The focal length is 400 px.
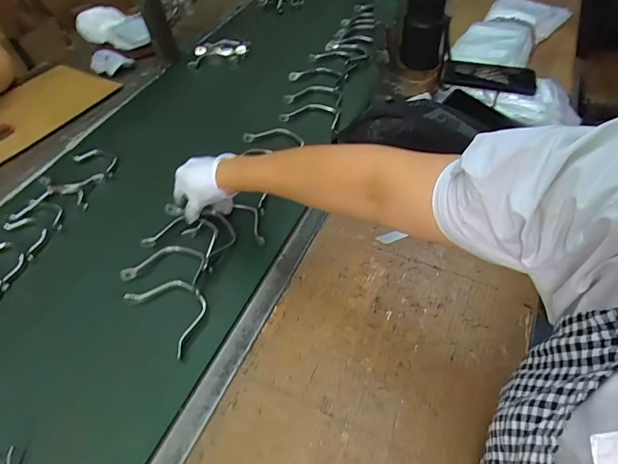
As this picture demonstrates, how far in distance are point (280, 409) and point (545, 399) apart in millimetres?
297

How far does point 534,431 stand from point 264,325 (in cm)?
34.6

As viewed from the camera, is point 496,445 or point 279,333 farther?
point 279,333

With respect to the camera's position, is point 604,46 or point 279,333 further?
point 604,46

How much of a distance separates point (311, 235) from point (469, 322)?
259mm

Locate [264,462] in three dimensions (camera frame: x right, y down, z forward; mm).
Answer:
(-48, 246, 428)

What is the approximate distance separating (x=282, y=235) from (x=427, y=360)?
0.27 meters

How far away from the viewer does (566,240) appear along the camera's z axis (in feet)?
0.85

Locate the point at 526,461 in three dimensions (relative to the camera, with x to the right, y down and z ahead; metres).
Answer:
(0.126, 0.133, 0.233)

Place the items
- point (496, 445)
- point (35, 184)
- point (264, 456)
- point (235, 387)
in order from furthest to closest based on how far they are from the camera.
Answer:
point (35, 184) > point (235, 387) > point (264, 456) > point (496, 445)

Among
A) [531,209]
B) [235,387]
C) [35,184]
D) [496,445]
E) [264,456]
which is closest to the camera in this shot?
[531,209]

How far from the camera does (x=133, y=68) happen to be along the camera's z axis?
95.8 cm

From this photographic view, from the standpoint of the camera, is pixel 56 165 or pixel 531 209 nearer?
pixel 531 209

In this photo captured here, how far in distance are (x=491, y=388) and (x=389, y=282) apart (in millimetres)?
177

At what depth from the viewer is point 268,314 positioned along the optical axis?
1.762 feet

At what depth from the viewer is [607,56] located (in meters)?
1.15

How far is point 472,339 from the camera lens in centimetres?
50.6

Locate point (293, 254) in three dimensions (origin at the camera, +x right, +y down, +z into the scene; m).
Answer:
(-0.023, 0.034, 0.600)

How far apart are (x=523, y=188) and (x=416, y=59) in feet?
2.13

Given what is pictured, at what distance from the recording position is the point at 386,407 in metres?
0.46

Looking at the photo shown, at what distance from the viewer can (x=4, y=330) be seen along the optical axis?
540 mm

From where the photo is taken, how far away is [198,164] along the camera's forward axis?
1.814ft

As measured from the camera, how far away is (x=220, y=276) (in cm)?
56.8
